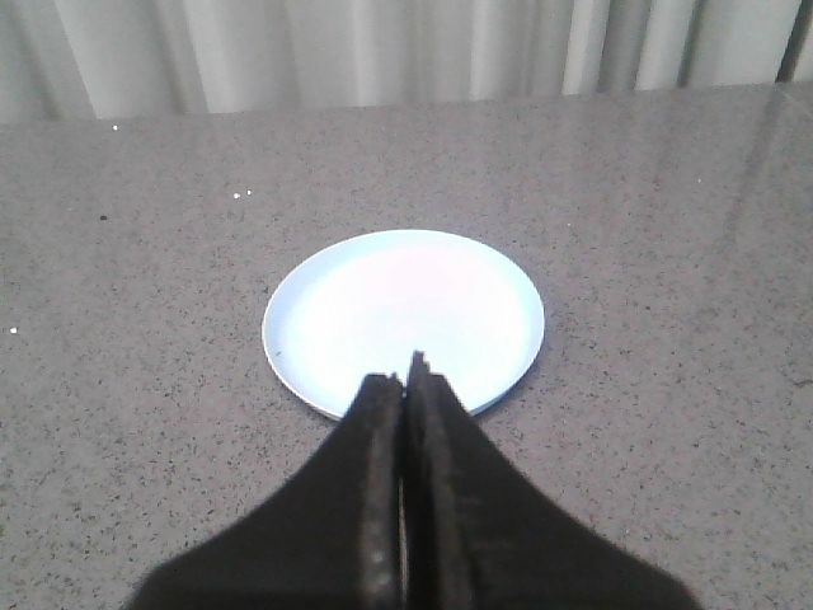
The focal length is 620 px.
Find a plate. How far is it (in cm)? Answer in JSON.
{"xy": [385, 295], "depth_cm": 45.7}
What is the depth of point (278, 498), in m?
0.075
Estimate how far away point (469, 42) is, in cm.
68.5
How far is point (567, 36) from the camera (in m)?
0.691
